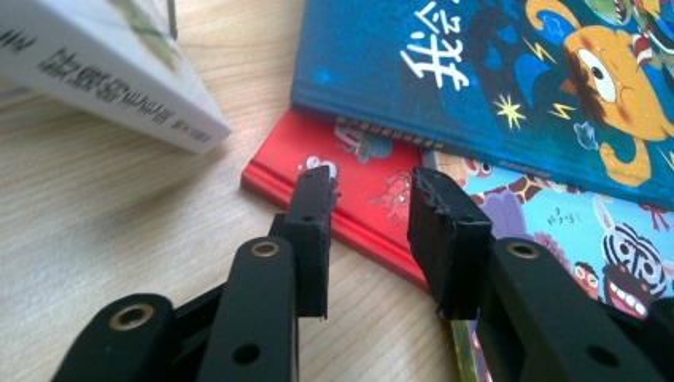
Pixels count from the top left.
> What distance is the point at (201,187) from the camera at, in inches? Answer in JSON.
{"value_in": 5.3}
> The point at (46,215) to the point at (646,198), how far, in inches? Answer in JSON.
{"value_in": 10.4}
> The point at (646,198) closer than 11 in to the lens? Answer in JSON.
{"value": true}
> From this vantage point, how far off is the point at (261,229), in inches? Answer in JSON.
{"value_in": 5.3}
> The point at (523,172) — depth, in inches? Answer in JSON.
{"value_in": 6.3}
